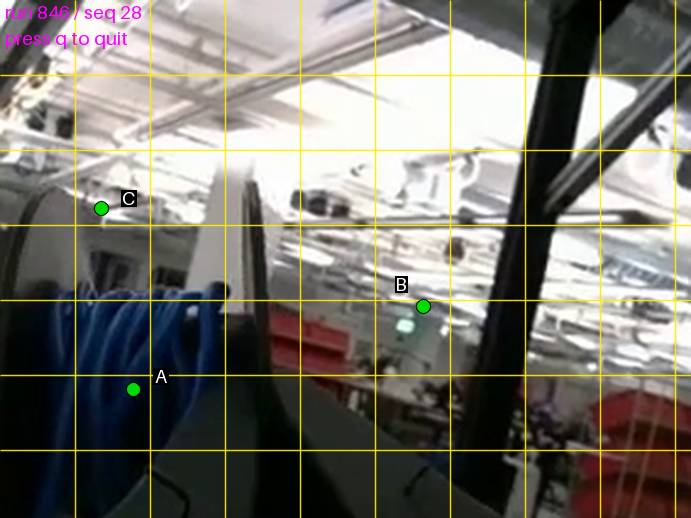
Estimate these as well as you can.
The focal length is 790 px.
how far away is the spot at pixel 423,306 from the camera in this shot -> 6.09 m
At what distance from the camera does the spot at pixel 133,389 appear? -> 0.11 m
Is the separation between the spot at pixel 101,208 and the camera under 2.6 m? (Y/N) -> N
